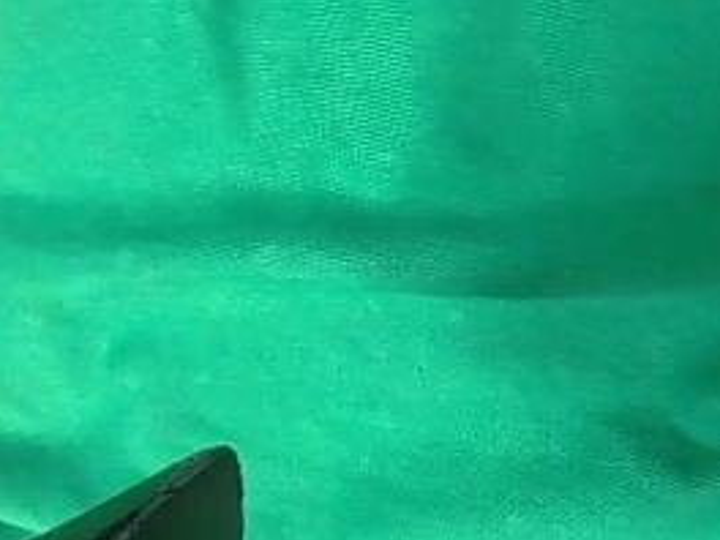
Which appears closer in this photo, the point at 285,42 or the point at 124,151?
the point at 285,42

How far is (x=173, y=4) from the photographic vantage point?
0.178 m

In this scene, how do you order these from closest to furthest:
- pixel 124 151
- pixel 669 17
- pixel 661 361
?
1. pixel 669 17
2. pixel 661 361
3. pixel 124 151

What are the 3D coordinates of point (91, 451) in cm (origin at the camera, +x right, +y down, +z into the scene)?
(-6.3, 4.3, 26.5)

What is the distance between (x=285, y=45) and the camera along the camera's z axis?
0.547 ft

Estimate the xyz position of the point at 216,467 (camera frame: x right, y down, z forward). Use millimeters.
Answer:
(-18, 25, 141)

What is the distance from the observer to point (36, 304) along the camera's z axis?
247 millimetres

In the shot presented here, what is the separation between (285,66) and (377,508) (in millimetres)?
88

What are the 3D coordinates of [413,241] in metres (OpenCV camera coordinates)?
(0.009, -0.004, 0.169)

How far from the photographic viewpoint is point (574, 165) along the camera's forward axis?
0.144 metres

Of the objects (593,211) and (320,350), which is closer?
(593,211)

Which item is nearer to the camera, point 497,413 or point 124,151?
point 497,413

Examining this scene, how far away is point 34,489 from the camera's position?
289 mm

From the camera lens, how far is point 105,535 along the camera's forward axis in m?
0.112

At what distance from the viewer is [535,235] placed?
6.04 inches

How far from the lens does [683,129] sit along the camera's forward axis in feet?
0.430

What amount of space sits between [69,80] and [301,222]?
5.2cm

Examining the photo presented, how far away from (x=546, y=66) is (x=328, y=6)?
0.117 feet

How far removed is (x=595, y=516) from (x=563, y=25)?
0.082 meters

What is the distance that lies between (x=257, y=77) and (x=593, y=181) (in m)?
0.058

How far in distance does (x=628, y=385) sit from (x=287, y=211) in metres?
0.064

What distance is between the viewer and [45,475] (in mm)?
283

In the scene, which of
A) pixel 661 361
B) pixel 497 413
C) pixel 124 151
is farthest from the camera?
pixel 124 151
